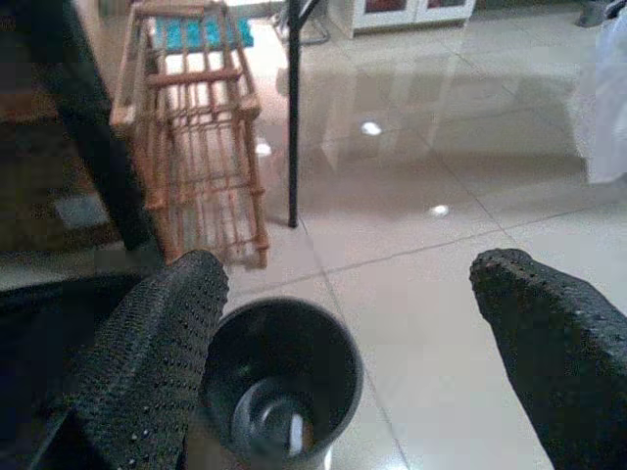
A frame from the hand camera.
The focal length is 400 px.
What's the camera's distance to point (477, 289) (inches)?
4.1 inches.
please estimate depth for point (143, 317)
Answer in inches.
2.7 inches.
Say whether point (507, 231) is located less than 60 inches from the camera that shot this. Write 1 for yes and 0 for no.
1
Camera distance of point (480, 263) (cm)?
10.4 centimetres.
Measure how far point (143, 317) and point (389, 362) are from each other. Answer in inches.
31.2 inches.
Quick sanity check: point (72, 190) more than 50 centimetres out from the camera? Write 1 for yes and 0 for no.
1
